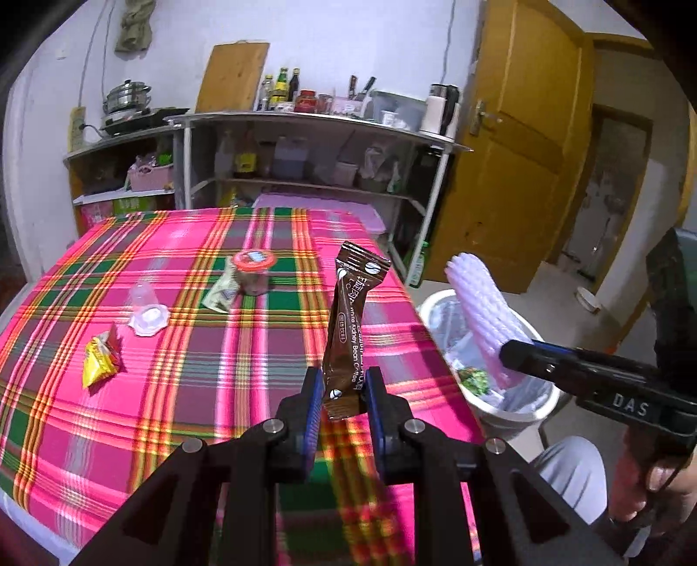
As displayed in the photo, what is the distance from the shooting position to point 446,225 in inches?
46.68

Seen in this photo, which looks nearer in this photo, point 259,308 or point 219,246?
point 259,308

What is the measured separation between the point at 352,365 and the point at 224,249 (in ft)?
1.020

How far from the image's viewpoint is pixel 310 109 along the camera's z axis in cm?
99.1

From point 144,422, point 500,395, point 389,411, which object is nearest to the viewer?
point 389,411

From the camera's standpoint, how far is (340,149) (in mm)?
1219

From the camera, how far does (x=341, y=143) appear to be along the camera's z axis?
120.5cm

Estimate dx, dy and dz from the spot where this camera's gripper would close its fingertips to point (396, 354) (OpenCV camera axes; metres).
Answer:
(0.049, 0.012, 0.118)

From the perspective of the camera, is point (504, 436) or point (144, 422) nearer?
point (144, 422)

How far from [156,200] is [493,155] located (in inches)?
60.22

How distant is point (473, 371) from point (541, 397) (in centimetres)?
13.1

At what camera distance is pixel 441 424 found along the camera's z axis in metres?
0.192

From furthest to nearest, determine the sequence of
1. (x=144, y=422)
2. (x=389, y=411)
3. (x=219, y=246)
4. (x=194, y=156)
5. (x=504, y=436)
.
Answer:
(x=194, y=156)
(x=219, y=246)
(x=504, y=436)
(x=144, y=422)
(x=389, y=411)

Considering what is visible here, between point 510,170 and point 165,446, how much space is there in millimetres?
1482

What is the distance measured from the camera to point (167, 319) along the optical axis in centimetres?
22.7

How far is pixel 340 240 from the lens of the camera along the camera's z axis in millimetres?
418

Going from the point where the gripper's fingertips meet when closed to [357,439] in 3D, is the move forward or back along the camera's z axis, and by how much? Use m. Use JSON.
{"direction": "forward", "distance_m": 0.043}

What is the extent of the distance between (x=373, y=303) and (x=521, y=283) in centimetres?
158.9

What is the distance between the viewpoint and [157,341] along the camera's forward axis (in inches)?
8.08

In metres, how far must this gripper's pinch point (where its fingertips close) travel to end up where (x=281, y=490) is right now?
0.091

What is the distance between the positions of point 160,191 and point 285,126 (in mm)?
638

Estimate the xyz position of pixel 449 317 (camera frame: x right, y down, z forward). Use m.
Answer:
(0.174, 0.021, 0.423)

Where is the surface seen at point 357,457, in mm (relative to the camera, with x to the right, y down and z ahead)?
(8, 104, 162)

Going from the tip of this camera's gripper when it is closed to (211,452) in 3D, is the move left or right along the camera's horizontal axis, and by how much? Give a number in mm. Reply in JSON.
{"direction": "left", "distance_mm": 42}

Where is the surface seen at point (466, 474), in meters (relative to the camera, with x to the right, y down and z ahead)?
(0.037, 0.051, 0.063)

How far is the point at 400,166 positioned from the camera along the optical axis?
1.229m
